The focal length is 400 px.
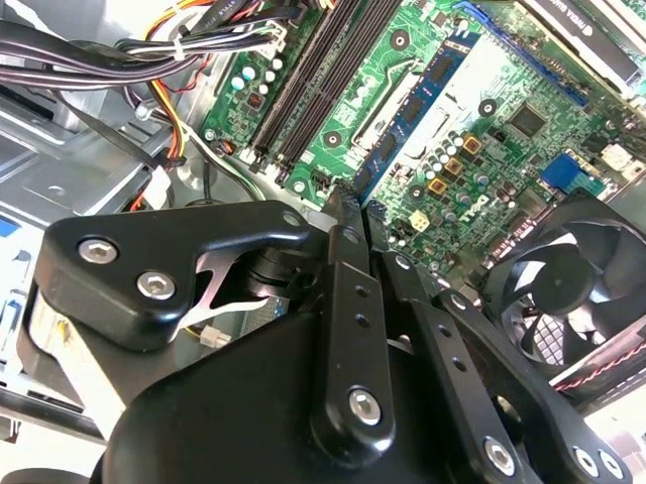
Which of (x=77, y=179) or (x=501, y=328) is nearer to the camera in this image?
(x=77, y=179)

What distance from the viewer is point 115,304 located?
6.8 cm

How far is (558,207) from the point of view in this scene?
24.6cm

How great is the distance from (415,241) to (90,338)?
27.8cm

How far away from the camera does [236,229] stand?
100 millimetres

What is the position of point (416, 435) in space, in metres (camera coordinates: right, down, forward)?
(0.017, 0.035, 0.071)

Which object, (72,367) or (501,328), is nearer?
(72,367)

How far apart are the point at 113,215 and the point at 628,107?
0.231 metres

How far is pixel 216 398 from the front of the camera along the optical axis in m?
0.062

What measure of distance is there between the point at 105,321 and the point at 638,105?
0.242 meters

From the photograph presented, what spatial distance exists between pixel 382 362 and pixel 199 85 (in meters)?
0.247

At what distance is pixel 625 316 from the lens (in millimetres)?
186

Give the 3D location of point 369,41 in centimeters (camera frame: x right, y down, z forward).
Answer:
(3.0, -12.1, 24.2)

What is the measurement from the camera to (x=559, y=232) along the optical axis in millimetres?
245

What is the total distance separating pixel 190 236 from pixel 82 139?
156 mm

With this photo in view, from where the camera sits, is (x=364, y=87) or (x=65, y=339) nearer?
(x=65, y=339)

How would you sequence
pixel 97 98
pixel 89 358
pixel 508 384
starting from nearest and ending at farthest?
pixel 89 358
pixel 508 384
pixel 97 98

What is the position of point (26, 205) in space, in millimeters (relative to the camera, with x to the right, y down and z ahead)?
(-114, -13, 153)

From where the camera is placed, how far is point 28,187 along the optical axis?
6.31 inches

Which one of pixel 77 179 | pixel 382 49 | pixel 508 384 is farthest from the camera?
pixel 382 49

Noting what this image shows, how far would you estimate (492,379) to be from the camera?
100 millimetres

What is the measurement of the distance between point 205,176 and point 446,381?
0.850ft

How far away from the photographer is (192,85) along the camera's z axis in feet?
0.861
